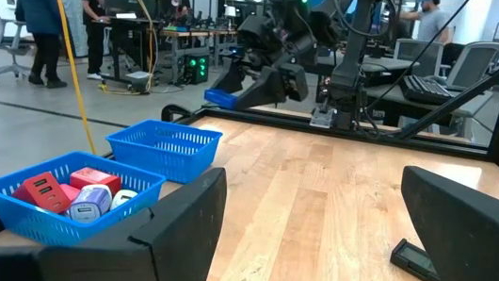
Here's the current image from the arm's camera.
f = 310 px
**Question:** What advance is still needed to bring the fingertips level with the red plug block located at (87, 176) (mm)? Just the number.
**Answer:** 226

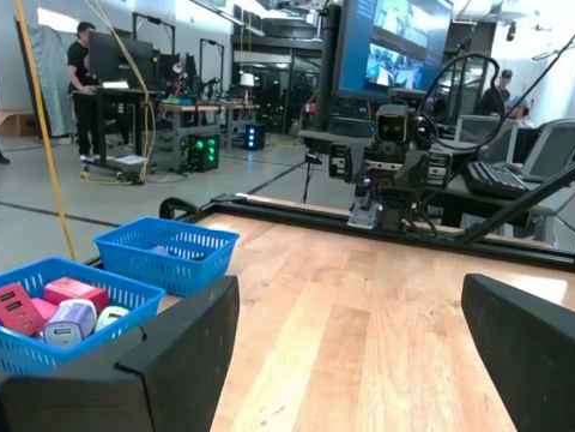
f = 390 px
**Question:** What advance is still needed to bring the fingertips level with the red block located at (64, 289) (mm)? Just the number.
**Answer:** 225

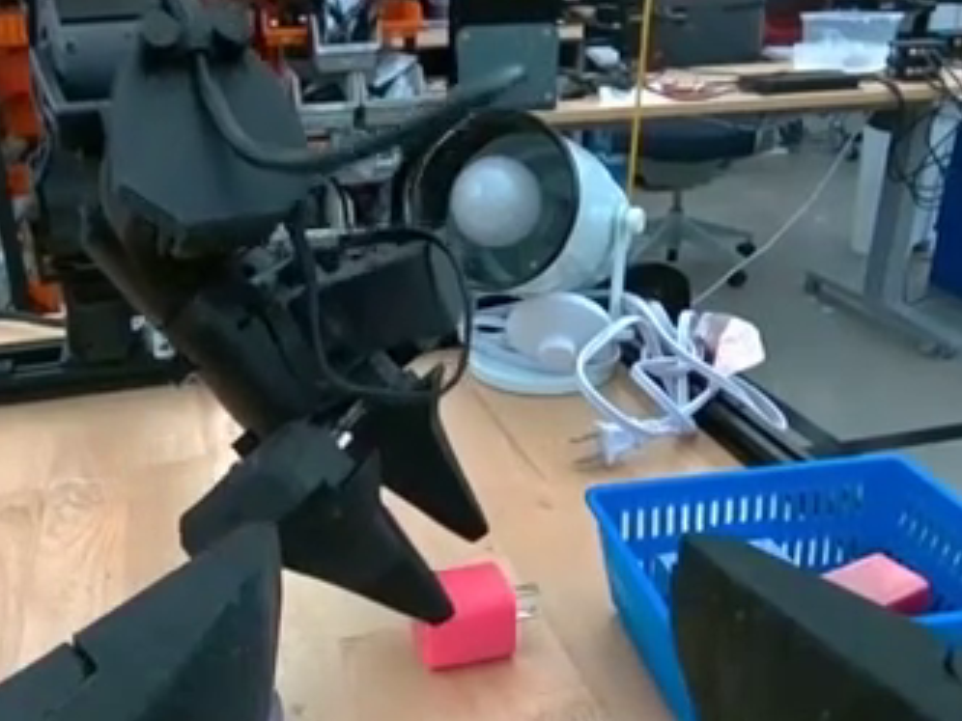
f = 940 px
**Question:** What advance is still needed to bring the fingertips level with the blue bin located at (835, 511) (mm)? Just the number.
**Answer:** 293

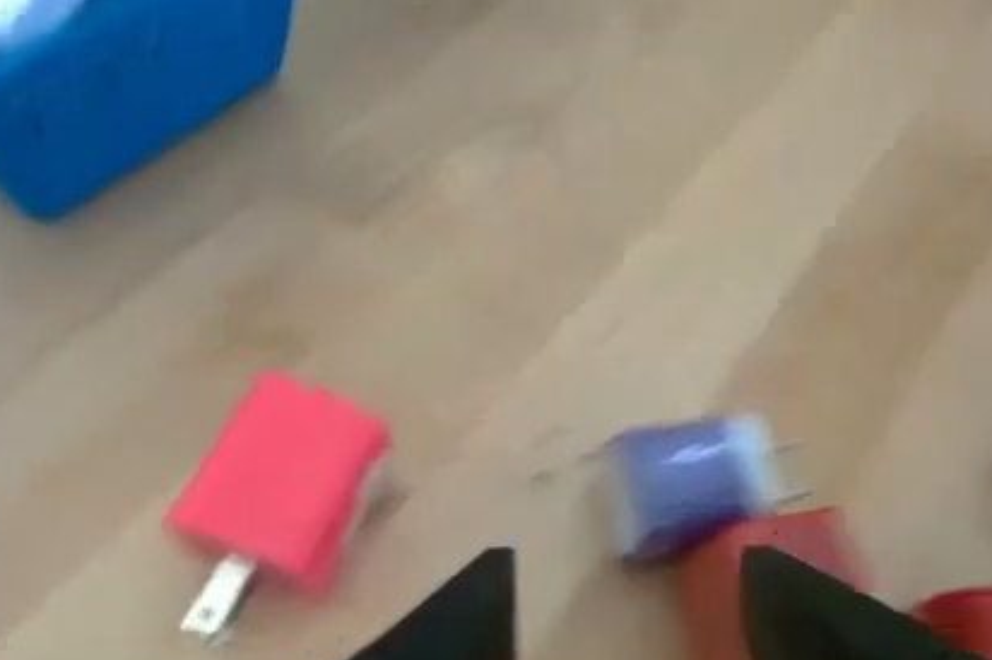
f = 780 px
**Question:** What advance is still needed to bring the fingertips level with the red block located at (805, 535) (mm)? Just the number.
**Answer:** 47

